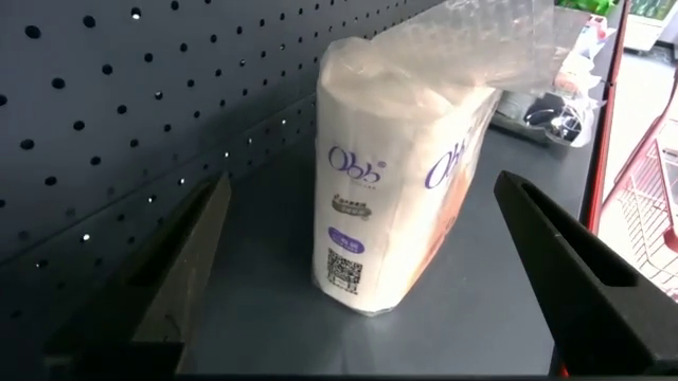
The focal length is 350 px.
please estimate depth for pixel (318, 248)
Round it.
Looks like 23 cm.

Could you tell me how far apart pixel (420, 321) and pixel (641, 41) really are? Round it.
It's about 351 cm.

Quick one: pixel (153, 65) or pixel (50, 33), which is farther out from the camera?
Pixel (153, 65) is further.

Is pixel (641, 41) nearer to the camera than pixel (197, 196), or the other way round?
Pixel (197, 196) is the nearer one.

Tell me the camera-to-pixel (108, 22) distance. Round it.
Pixel (108, 22) sits about 19 cm away.

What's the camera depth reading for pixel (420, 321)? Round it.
Somewhere near 25 cm.

